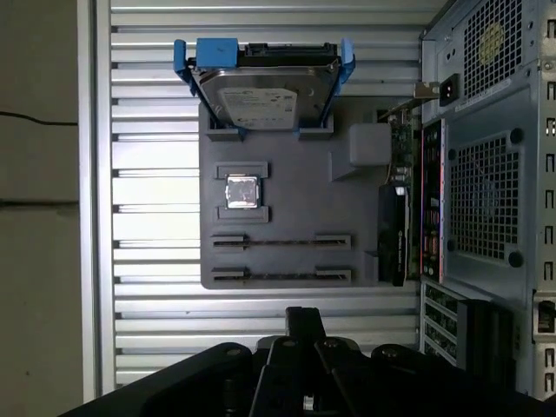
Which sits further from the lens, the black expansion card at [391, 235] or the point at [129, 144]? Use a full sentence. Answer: Of the two, the point at [129, 144] and the black expansion card at [391, 235], the farther is the point at [129, 144].
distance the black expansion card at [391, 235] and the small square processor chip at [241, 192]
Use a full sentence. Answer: The Euclidean distance from the black expansion card at [391, 235] to the small square processor chip at [241, 192] measures 15.4 cm.
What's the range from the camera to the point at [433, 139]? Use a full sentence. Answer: From where the picture was taken, the point at [433, 139] is about 34.2 cm away.
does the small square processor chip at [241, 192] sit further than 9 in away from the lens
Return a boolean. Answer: True
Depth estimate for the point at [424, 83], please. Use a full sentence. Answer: In this image, the depth of the point at [424, 83] is roughly 25.2 cm.
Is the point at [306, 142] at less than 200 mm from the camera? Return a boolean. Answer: False
